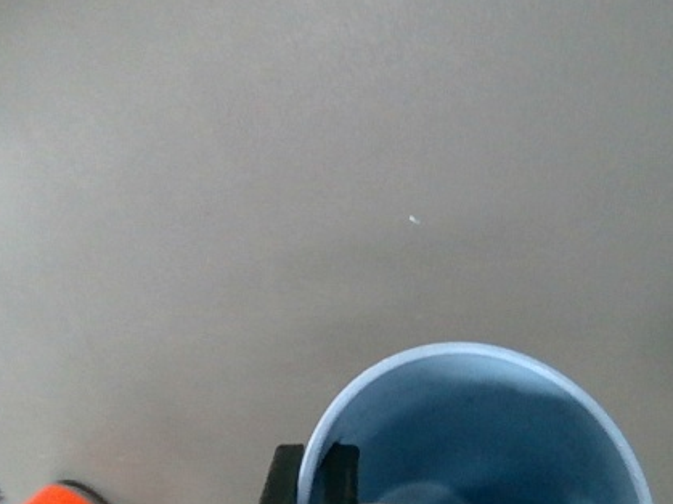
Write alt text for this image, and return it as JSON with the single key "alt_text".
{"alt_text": "A blue cup with its rim between black gripper fingers, above a plain grey surface, with part of an orange object in the bottom-left corner."}

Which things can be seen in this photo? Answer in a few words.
Blue cup, black gripper fingers, orange-and-black object

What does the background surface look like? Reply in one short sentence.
It is a plain, smooth grey surface with a tiny white speck on it.

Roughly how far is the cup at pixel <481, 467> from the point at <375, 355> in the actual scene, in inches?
Around 12.2 in

